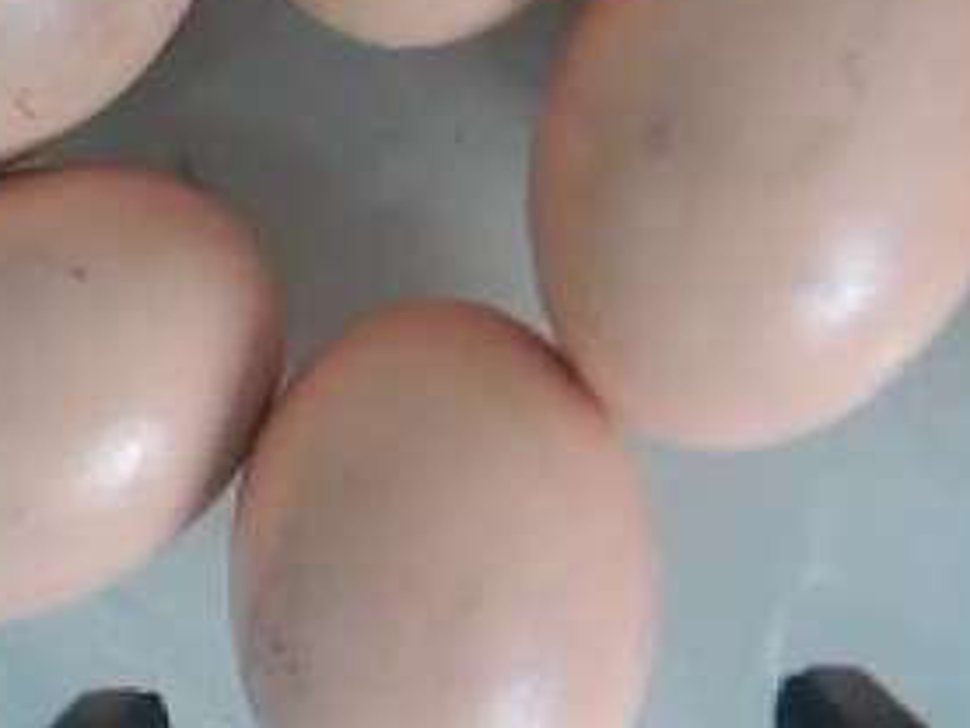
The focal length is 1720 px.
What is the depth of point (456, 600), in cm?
16.0
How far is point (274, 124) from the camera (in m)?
0.195
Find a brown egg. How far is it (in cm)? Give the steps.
Location: (442, 568)
Edge pixels: (236, 589), (653, 589)
Span in the image = 653 - 236 = 417 px
Physical span ≈ 4.1 cm
Distance = focal length × physical span / span in the image = 1720 × 4.1 / 417 = 16.9 cm
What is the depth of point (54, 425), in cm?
16.2
